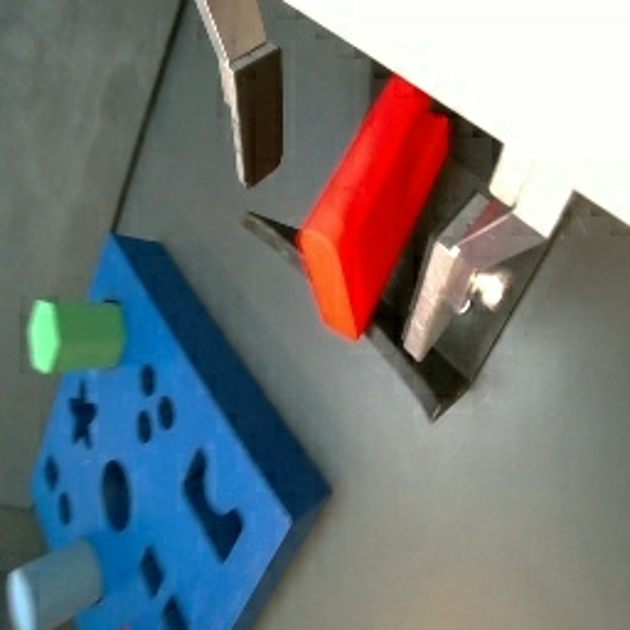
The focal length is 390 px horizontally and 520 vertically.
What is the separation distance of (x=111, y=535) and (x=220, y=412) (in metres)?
0.147

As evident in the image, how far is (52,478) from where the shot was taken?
1.209ft

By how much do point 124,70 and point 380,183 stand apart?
0.973 ft

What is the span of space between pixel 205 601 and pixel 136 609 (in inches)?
3.09

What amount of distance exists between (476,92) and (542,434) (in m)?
0.169

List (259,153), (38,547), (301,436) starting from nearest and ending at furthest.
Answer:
(259,153) → (301,436) → (38,547)

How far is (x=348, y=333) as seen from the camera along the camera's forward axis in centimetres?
17.5

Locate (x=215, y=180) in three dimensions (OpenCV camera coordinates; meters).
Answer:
(-0.076, -0.085, 0.317)

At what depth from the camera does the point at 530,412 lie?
19.7 centimetres

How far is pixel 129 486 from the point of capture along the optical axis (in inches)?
13.20

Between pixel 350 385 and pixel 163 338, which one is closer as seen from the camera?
pixel 350 385

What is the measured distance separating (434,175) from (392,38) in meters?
0.123

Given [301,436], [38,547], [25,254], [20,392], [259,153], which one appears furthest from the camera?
[38,547]

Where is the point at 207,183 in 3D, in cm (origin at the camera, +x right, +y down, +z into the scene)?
(-8.3, -8.4, 32.2)

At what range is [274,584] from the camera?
270 mm

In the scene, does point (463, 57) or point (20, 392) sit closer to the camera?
point (463, 57)

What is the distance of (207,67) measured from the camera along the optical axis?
0.323 metres

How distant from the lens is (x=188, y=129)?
0.335m

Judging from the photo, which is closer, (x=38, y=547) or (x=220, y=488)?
(x=220, y=488)

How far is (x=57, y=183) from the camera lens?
0.361 metres

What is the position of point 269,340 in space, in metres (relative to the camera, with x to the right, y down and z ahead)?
(-0.028, 0.013, 0.286)

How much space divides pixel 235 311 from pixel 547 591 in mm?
236

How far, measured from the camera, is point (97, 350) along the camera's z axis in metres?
0.282
